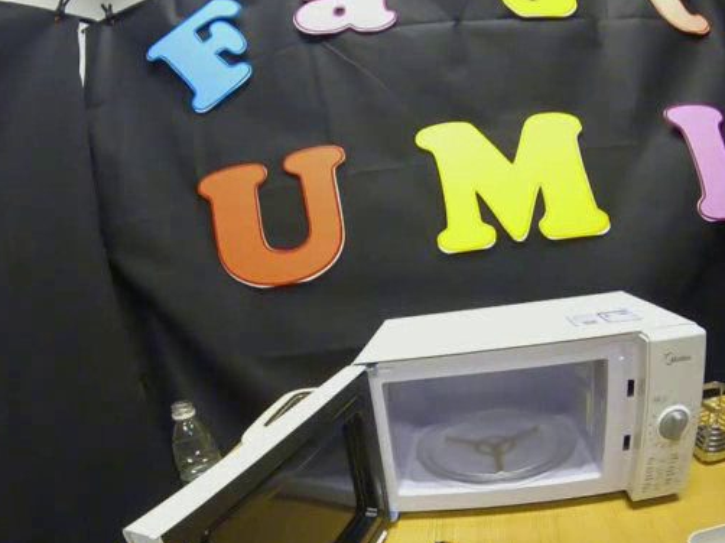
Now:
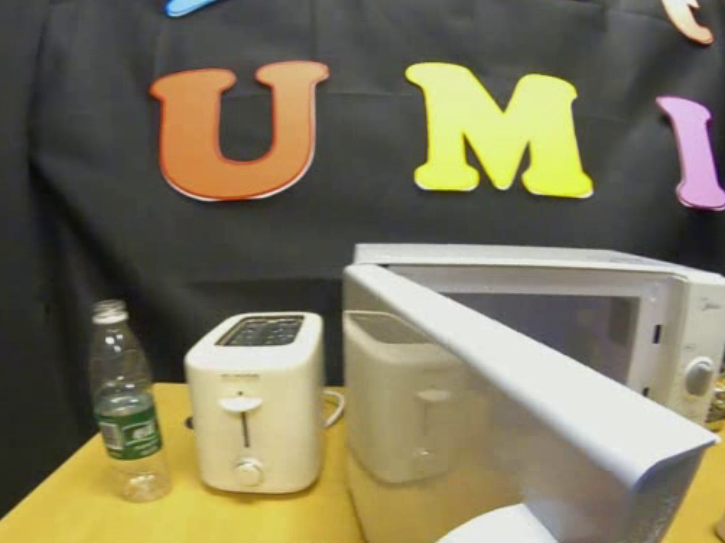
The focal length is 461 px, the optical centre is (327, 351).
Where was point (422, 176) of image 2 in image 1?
[444, 242]
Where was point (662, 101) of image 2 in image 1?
[669, 113]
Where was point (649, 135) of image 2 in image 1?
[661, 152]
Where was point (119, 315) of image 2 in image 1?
[188, 411]
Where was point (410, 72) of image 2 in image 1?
[419, 139]
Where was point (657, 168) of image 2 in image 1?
[675, 186]
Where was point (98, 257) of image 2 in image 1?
[184, 341]
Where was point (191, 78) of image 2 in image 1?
[229, 175]
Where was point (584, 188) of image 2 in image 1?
[601, 224]
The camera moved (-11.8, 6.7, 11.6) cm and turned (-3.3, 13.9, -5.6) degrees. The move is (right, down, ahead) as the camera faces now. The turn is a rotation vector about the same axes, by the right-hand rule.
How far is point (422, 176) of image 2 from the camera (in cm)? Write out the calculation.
In image 1: (444, 242)
Lens distortion: too large to triangulate
Estimated depth: about 73.1 cm
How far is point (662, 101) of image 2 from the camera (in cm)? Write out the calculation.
In image 1: (669, 113)
Lens distortion: too large to triangulate
Estimated depth: about 62.8 cm
